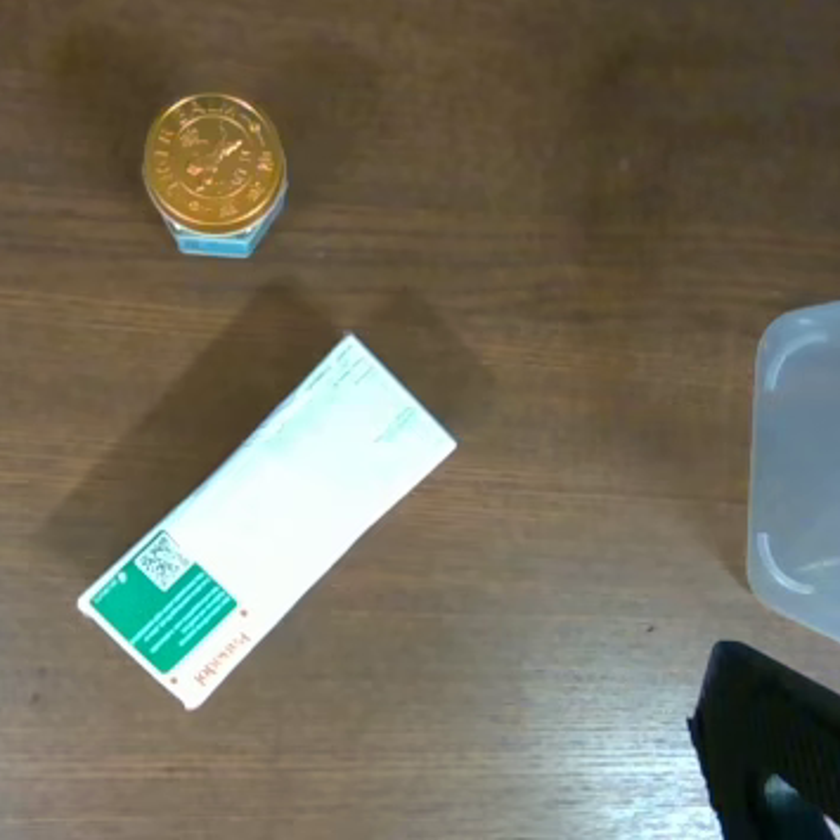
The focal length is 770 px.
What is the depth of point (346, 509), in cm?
24.5
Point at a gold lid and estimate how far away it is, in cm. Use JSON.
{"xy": [214, 162], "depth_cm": 21.7}
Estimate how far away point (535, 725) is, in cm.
28.5
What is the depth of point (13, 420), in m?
0.261
